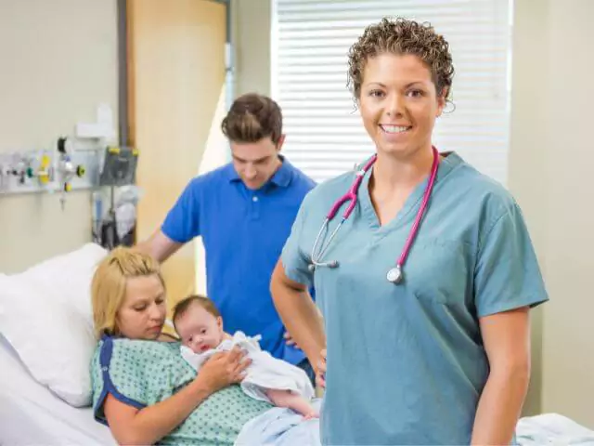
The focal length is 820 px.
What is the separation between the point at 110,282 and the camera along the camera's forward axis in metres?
2.08

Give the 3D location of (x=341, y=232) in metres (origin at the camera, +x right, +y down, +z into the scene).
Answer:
(0.07, 0.02, 1.34)

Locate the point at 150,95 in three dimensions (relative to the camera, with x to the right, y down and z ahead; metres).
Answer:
(-0.56, -0.49, 3.14)

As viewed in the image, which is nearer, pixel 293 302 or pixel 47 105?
pixel 293 302

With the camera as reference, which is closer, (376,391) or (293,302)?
(376,391)

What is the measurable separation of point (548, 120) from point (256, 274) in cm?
156

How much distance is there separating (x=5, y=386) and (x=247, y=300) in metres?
0.74

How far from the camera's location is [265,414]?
1.96m

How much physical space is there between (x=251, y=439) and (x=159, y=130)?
165 cm

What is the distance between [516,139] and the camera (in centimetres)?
346

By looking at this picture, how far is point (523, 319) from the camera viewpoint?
1.20 meters

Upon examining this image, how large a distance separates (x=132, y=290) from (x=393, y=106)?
42.6 inches

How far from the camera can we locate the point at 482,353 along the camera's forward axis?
4.02ft

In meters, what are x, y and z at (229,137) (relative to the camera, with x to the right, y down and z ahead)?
(-0.19, -0.24, 2.28)

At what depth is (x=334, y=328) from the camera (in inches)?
51.4

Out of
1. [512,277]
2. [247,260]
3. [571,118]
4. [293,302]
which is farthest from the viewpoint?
[571,118]

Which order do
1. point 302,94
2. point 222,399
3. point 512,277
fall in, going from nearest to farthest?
point 512,277, point 222,399, point 302,94

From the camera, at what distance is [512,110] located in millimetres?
3463

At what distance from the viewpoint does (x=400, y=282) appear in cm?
120

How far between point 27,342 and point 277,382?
617 millimetres

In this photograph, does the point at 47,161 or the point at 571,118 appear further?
the point at 571,118

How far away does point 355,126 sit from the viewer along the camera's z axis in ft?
12.3

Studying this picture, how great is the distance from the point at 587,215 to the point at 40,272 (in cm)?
210
